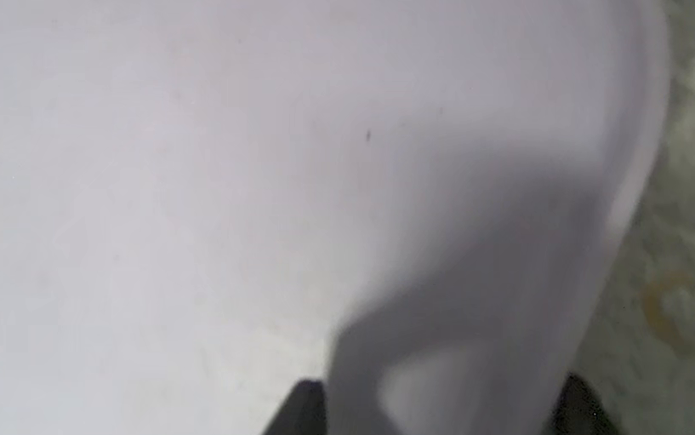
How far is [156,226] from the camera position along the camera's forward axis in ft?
0.369

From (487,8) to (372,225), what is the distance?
40mm

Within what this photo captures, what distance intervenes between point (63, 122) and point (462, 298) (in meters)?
0.080

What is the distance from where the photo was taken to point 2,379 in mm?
123

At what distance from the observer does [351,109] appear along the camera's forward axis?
0.325 feet

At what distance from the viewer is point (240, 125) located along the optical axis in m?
0.106

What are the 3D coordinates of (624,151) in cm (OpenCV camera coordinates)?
(4.5, -1.0, 8.8)

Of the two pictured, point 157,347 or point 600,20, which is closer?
point 600,20

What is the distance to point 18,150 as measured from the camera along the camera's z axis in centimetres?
12.0

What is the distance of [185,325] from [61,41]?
0.180ft

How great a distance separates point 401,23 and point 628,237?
1.98 inches

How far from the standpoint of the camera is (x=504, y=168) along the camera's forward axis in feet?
0.308

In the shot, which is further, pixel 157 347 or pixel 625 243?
pixel 157 347

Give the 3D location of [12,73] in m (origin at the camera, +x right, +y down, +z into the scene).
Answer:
(-0.063, -0.027, 0.118)

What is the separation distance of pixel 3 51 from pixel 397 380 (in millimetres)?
94

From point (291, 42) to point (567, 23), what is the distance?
1.92 inches

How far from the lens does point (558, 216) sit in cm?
9.2

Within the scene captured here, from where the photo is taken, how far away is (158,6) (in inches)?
4.26

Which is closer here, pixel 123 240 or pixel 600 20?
pixel 600 20

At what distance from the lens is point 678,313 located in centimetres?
9.0

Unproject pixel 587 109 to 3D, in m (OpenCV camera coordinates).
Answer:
(0.040, -0.016, 0.089)
